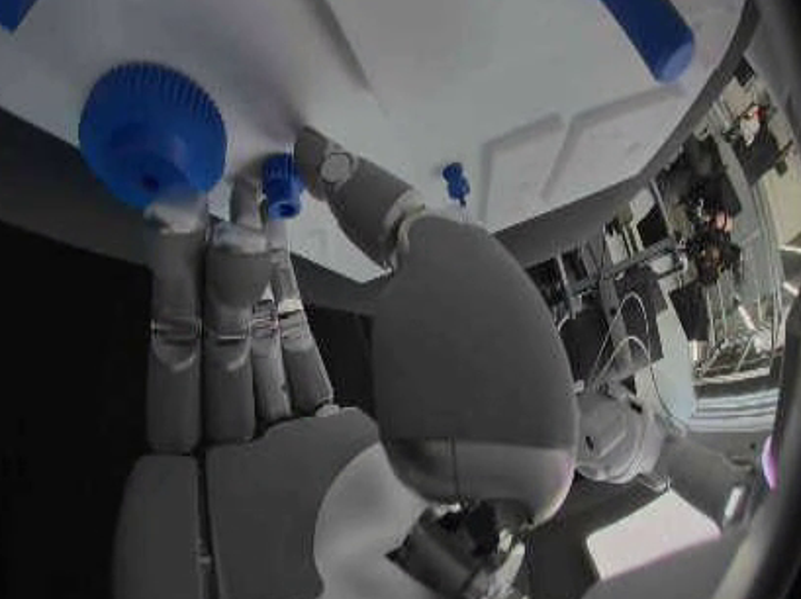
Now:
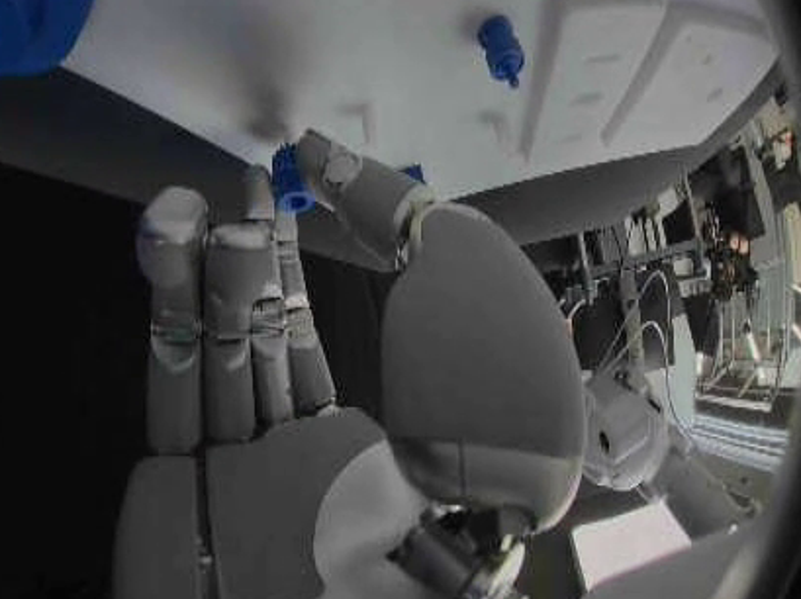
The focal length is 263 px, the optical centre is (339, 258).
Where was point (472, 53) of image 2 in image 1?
[440, 180]
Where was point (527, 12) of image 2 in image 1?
[473, 156]
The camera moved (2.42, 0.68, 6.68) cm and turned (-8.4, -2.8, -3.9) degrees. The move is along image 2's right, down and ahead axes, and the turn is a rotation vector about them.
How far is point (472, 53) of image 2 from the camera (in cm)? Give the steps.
Same point in image 1: (440, 180)
Lens distortion: too large to triangulate
Estimated depth ≈ 8.7 cm
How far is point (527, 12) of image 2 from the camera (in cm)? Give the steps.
Same point in image 1: (473, 156)
Lens distortion: too large to triangulate
Estimated depth ≈ 6.5 cm
